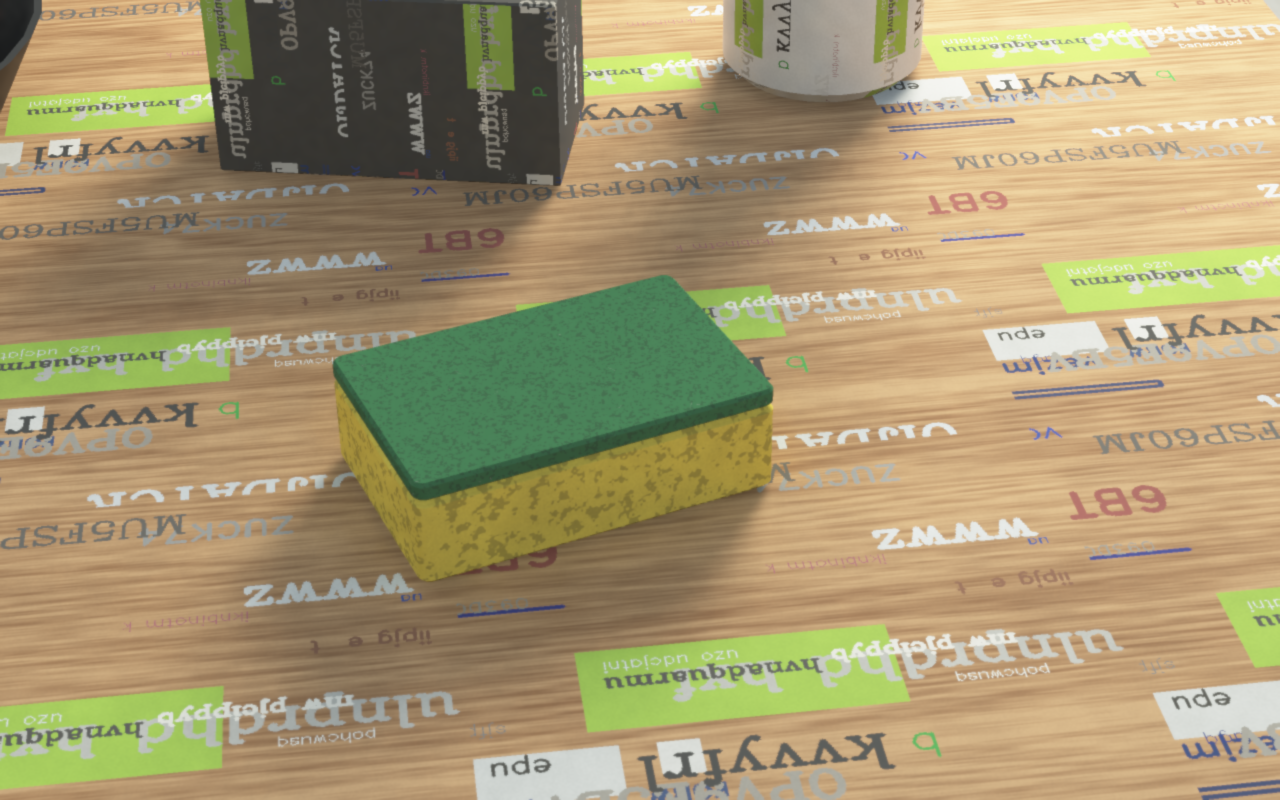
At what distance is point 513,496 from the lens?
0.668 m

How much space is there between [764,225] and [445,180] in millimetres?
121

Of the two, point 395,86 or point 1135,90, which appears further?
point 1135,90

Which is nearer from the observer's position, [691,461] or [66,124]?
[691,461]

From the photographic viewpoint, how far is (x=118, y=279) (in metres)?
0.813

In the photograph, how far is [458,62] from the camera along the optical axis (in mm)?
840

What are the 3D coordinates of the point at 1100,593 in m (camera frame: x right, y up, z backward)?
(0.130, -0.055, -0.667)

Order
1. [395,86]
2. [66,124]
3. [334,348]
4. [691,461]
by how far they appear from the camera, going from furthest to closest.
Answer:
1. [66,124]
2. [395,86]
3. [334,348]
4. [691,461]

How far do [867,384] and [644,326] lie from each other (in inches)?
3.23

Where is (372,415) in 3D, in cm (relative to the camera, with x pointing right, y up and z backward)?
(-7.7, -0.4, -68.1)

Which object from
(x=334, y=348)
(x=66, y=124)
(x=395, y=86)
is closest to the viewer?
(x=334, y=348)

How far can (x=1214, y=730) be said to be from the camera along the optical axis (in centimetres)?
62.0

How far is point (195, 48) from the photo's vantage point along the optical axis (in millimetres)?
962

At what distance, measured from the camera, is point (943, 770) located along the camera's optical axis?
1.997 ft

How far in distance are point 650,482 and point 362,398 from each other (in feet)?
0.286

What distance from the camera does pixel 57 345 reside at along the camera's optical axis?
2.557ft

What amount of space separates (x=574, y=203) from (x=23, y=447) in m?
0.224

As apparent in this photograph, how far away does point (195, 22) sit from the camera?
38.68 inches

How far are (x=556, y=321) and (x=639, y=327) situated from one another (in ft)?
0.084

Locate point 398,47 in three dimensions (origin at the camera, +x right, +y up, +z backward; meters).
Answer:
(-0.086, 0.125, -0.839)

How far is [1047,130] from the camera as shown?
0.897 metres

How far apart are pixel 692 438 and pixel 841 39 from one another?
0.264 metres
